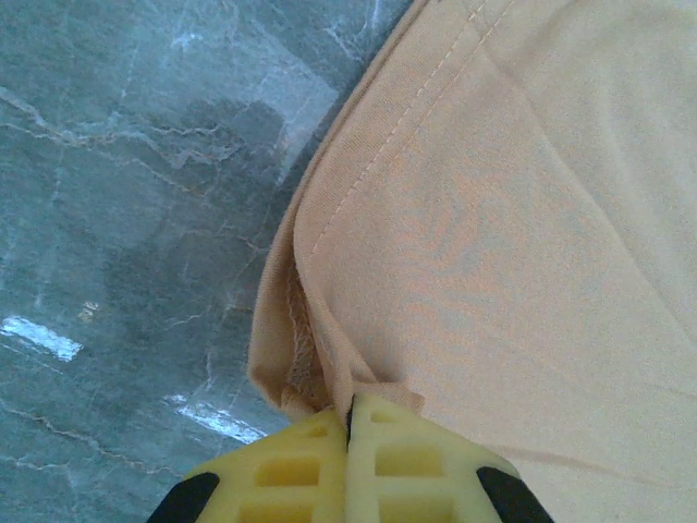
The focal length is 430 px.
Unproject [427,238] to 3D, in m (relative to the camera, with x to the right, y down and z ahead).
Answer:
(0.022, -0.006, 0.114)

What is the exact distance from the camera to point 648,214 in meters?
0.136

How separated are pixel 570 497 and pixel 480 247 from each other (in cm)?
11.3

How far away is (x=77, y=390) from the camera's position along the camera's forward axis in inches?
3.94

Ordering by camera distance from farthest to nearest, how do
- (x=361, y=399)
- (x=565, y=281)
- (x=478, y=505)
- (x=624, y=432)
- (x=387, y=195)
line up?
(x=624, y=432)
(x=565, y=281)
(x=387, y=195)
(x=361, y=399)
(x=478, y=505)

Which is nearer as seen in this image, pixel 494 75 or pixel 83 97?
pixel 83 97

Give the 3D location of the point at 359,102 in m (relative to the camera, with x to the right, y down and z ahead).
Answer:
(0.004, -0.038, 0.101)

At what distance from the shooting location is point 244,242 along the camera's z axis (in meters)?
0.102

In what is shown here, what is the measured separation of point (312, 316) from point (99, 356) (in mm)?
51

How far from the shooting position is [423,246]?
0.114 metres

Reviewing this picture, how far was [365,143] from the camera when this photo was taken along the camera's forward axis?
0.340ft

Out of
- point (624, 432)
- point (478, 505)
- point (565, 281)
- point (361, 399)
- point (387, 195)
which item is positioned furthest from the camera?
point (624, 432)

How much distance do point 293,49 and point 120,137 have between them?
0.042 metres

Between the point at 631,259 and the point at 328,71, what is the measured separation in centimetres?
11.4

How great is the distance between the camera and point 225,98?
9.4 cm

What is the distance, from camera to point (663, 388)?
6.33 inches

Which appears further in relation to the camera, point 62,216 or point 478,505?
point 62,216

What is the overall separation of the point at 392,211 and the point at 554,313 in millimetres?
66

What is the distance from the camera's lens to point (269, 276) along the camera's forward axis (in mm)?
103

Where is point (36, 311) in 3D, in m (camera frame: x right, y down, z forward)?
(-0.068, 0.011, 0.094)

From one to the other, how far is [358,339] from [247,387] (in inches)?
1.24

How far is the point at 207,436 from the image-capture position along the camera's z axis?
0.111m

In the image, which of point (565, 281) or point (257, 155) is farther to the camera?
point (565, 281)
